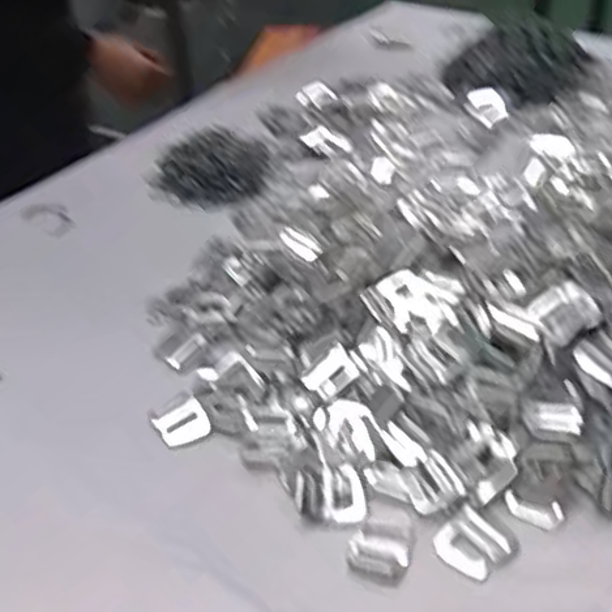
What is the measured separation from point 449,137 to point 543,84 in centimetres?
15.7

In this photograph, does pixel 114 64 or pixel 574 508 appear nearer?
pixel 574 508

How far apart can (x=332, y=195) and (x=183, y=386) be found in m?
0.304

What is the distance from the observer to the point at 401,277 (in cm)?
68.8

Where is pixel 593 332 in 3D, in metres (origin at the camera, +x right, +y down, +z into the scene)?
(0.202, 0.018, 0.609)

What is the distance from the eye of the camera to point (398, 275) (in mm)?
690

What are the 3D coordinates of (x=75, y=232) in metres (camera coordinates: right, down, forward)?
(-0.245, -0.078, 0.908)

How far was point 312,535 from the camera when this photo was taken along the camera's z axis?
1.838 ft

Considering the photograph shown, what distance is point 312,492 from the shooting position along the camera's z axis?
1.891ft

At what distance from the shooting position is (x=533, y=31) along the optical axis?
42.34 inches

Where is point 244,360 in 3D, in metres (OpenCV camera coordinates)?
(-0.048, 0.043, 0.676)

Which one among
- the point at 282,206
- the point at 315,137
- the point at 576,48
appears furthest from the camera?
the point at 576,48

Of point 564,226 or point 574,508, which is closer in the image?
point 574,508

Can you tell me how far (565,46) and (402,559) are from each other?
775 mm

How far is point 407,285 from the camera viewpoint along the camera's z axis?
2.230 feet

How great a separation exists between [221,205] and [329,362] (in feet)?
1.013

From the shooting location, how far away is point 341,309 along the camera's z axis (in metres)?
0.680

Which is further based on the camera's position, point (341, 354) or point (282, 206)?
point (282, 206)

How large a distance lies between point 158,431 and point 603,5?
189.8cm

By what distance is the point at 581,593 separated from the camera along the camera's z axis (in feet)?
1.685

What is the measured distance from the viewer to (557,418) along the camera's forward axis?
0.579 m

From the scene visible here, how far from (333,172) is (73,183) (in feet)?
0.954

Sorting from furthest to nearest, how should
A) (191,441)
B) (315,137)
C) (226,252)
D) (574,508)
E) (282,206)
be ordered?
1. (315,137)
2. (282,206)
3. (226,252)
4. (191,441)
5. (574,508)
